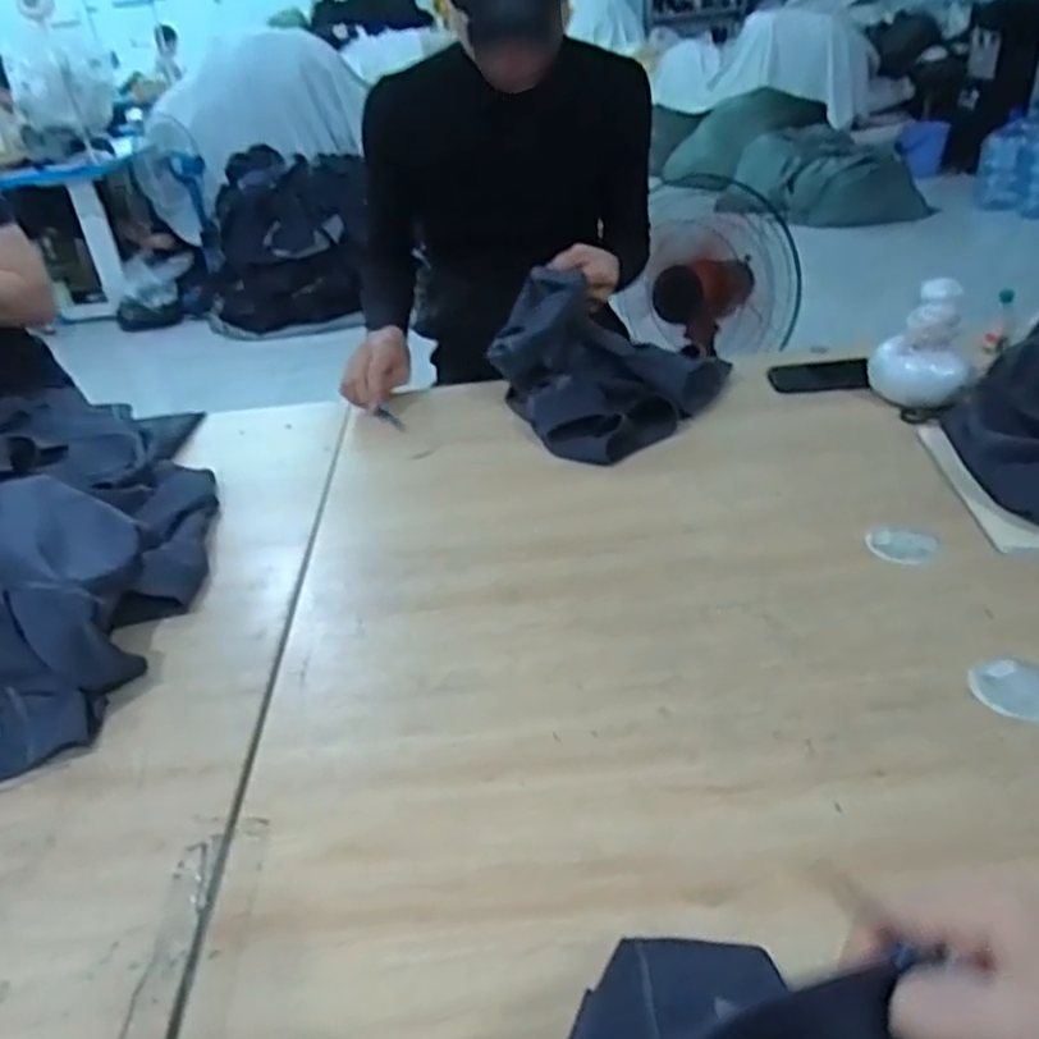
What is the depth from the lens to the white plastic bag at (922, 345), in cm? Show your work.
Edges: (931, 279), (931, 408)
Actual span across the line of sight ≈ 15.9 cm
Apparent span = 408 - 279 = 129 px
Focal length ≈ 830 px
Distance from the camera = focal length × actual span / apparent span = 830 × 15.9 / 129 = 102.3 cm
